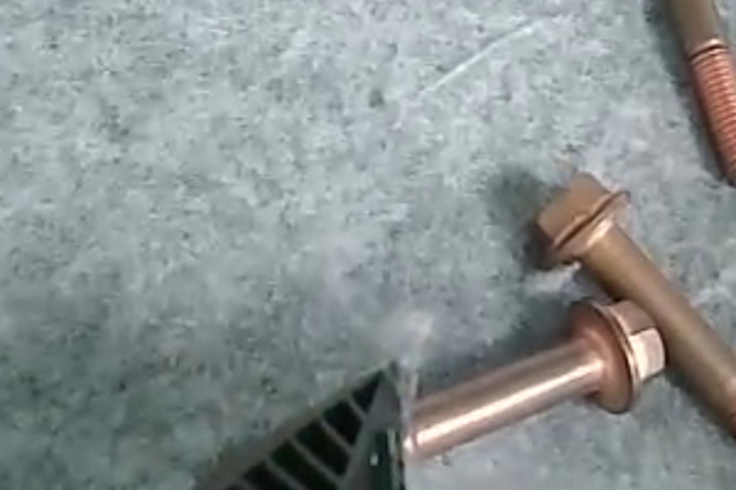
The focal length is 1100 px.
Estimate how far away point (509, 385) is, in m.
0.182
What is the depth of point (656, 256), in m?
0.212
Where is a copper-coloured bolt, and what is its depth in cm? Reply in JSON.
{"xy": [612, 351], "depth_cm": 18.5}
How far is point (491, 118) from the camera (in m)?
0.215
